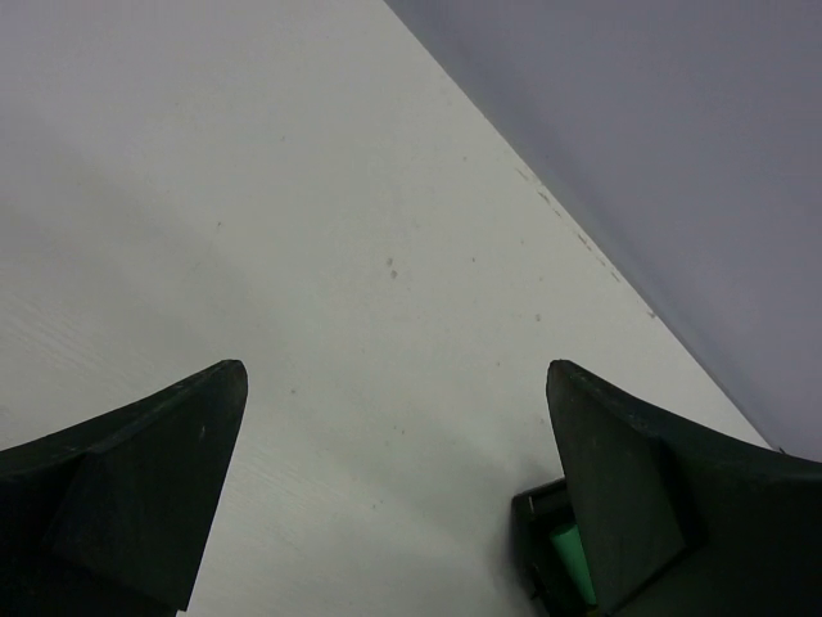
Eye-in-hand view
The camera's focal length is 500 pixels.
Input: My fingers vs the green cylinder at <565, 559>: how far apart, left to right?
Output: 0.126 metres to the right
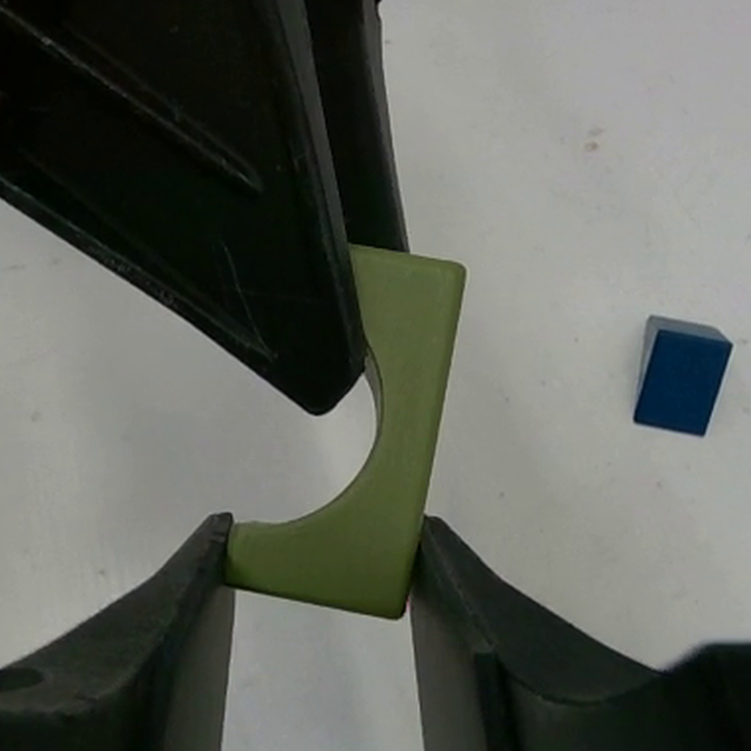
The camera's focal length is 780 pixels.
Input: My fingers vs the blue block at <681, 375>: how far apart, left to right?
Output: 0.145 metres to the right
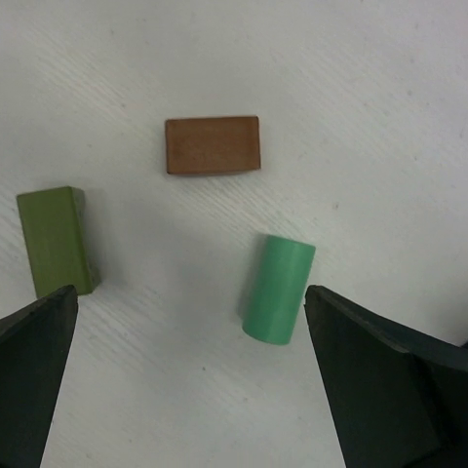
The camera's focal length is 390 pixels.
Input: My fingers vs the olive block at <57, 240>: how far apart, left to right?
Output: 0.071 metres to the left
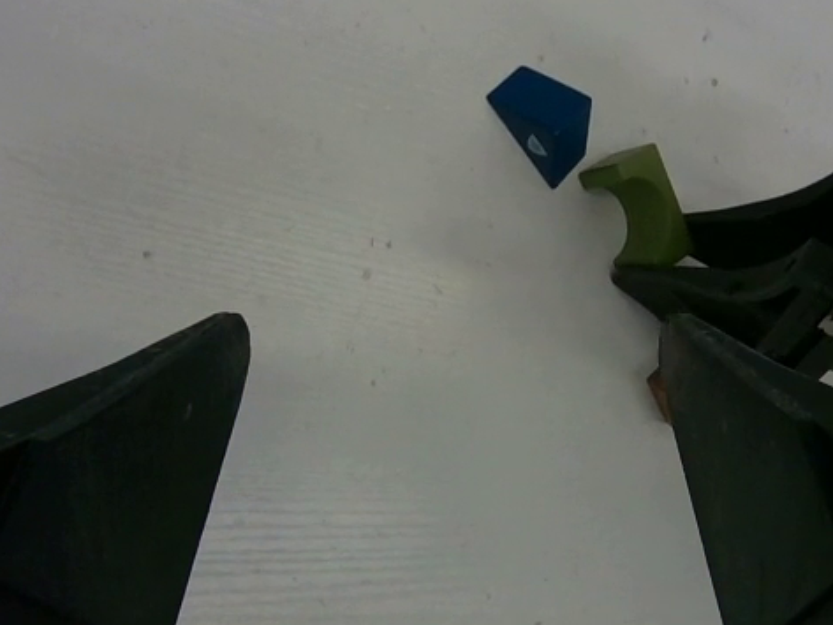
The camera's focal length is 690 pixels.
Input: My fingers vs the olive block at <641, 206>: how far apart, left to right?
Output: 0.090 metres to the right
